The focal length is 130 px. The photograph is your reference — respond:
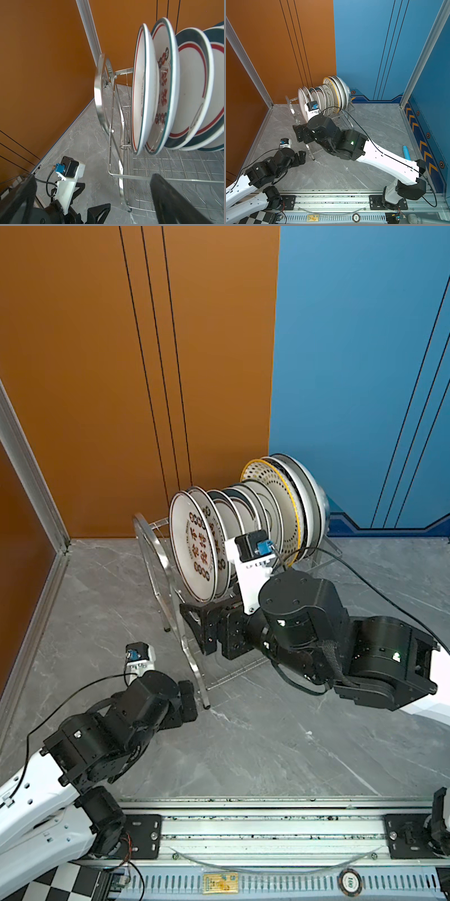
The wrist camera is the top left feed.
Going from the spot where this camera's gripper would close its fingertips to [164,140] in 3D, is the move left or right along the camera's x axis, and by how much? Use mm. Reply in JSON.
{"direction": "right", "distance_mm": 73}

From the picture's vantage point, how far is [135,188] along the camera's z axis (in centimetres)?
46.3

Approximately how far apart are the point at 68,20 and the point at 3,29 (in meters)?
0.286

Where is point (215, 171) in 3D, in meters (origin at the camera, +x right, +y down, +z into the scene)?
(0.328, 0.180, 0.461)

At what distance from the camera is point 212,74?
0.476 ft

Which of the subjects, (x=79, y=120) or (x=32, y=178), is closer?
(x=32, y=178)

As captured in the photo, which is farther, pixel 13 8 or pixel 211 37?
pixel 13 8

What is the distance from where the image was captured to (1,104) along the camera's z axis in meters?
0.426

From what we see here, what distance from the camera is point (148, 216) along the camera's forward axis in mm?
413

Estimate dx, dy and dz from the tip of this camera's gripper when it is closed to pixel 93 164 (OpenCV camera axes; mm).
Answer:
(-70, 163, 448)

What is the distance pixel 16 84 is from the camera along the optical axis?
45.0cm

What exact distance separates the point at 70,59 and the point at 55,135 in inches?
15.74

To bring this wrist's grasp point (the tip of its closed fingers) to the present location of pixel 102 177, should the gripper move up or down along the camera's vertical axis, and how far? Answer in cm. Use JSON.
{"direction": "down", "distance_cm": 19.3}

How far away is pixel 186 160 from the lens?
49.5 centimetres

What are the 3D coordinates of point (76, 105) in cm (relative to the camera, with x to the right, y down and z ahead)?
(-22.2, -3.6, 75.3)

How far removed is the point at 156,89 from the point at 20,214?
0.153m

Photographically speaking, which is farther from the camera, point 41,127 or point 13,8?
point 41,127

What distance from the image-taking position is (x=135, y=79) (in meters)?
0.302

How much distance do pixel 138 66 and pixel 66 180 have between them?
0.875ft

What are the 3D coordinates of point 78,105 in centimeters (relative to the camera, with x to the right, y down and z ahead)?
(-21.3, -4.0, 76.7)

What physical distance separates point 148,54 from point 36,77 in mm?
527

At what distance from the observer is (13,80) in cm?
43.6

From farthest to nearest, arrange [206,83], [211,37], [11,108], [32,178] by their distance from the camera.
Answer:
[11,108] > [211,37] > [206,83] > [32,178]

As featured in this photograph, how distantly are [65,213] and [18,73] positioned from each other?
1.550 ft

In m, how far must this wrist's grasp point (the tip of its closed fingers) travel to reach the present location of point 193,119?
0.140

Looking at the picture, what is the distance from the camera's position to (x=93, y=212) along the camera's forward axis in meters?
0.244

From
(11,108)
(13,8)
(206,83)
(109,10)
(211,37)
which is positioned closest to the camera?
(206,83)
